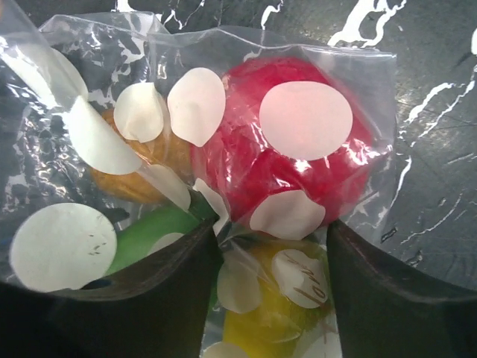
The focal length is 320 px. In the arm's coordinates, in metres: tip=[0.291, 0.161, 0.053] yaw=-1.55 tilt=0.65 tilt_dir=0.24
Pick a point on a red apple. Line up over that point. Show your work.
Red apple: at (287, 150)
Spot straight below the gripper: (271, 223)
Gap right in the image ≈ 0.011 m
Gap up in the image ≈ 0.039 m
Image right, in the arm's axes = (cos(yaw), sin(yaw)) = (cos(-1.55), sin(-1.55)) = (0.021, -1.000)
Image up, in the arm's axes = (-sin(yaw), cos(yaw)) = (1.000, 0.021)
Move = gap right × image right + gap up × image up = 0.011 × (0.021, -1.000) + 0.039 × (1.000, 0.021) = (0.039, -0.010) m
New position = tip + move = (0.291, 0.161) + (0.039, -0.010) = (0.330, 0.151) m
Distance to move = √(0.039² + (-0.010)²) = 0.040 m
Already lined up (within 0.02 m)? 0.040 ≥ 0.02, so no
